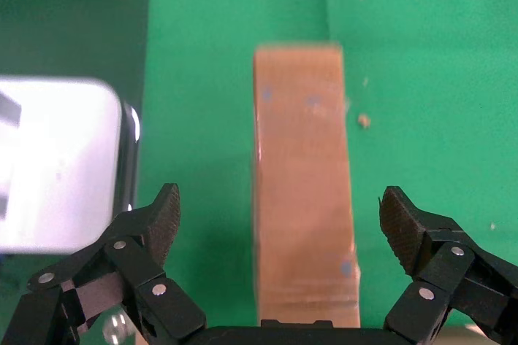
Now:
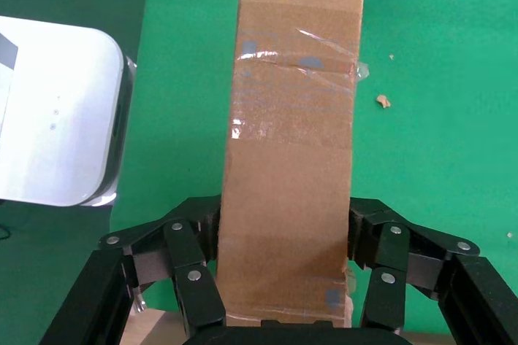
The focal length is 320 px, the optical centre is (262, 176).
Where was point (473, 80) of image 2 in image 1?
[437, 96]
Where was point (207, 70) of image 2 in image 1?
[206, 109]
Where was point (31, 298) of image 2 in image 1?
out of view
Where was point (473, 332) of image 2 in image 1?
on the gripper
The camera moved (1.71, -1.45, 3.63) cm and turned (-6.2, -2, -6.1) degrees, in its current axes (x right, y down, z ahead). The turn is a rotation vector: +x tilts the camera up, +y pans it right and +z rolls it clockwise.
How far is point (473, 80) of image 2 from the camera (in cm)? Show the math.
Match in image 1: (437, 96)
Lens distortion: small
With the camera's turn undone = (437, 96) rotated by (6.2, 2, 6.1) degrees = (467, 77)
Disparity in x = 467 - 473 = -6 px, too small to triangulate
Depth by eye: about 37.4 cm
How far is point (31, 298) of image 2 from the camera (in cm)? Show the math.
Match in image 1: out of view, so can't triangulate
Depth by eye: about 109.2 cm
